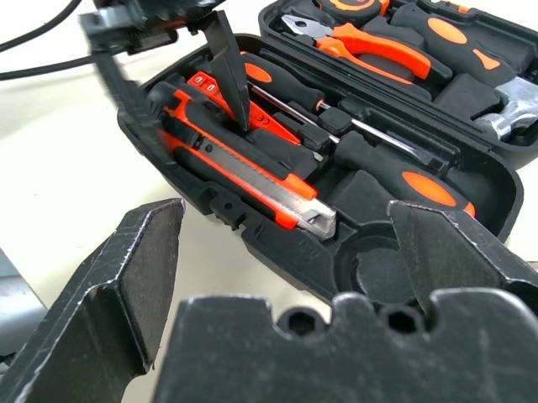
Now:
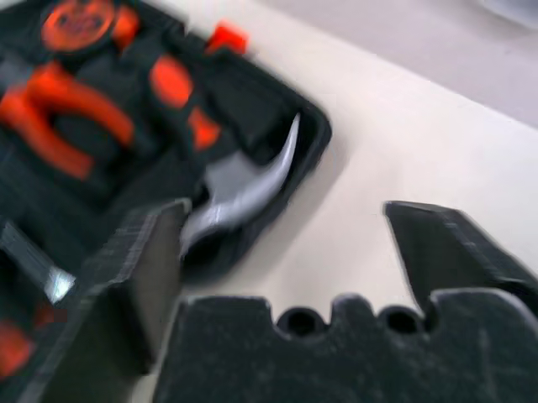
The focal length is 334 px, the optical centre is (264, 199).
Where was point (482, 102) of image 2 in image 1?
out of view
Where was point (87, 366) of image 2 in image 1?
on the gripper
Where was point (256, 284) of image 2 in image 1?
hidden
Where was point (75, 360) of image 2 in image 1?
on the gripper
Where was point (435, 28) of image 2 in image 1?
out of view
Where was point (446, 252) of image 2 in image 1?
on the gripper
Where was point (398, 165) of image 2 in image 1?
out of view
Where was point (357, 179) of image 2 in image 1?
out of view
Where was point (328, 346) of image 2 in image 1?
on the gripper
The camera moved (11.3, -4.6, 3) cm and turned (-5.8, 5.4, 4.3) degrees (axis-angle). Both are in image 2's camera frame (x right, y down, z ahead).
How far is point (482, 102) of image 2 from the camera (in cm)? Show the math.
In image 1: out of view, so can't triangulate
Estimated depth ≈ 22.7 cm
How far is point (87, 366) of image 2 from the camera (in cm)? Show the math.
In image 1: it moves with the camera, so can't triangulate
Estimated depth ≈ 5.6 cm
